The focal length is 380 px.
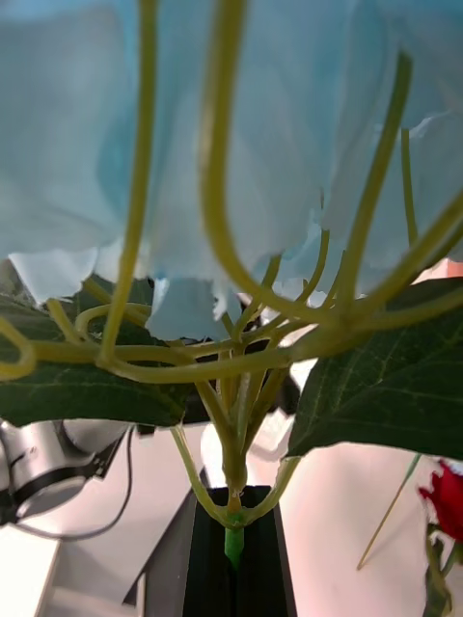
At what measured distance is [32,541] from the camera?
2333 millimetres

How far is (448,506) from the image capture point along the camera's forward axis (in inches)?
12.03

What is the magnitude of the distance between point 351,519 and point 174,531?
8.583 feet

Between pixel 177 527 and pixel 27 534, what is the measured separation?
3.124 ft

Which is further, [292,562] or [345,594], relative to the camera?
[292,562]

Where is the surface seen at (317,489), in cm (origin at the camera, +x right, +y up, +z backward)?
(13.0, -25.6, -53.6)

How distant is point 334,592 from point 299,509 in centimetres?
12.4

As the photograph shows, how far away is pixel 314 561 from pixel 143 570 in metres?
2.917

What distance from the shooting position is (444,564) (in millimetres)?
333

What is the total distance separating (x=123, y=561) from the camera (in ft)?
8.853

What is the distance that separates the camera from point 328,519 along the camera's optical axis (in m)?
0.492

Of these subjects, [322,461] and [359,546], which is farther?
[322,461]

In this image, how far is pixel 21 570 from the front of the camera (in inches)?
86.82

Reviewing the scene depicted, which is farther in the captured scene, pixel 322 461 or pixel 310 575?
pixel 322 461

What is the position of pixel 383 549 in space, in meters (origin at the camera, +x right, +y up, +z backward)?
(0.169, -0.258, -0.404)

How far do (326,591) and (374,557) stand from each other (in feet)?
0.273

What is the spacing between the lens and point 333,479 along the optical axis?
51.8 cm

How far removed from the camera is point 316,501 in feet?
1.723

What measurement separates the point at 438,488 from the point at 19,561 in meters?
2.720

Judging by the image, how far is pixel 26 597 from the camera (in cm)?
216.9

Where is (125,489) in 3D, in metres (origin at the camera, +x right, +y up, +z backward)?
(-0.670, -1.195, -2.506)
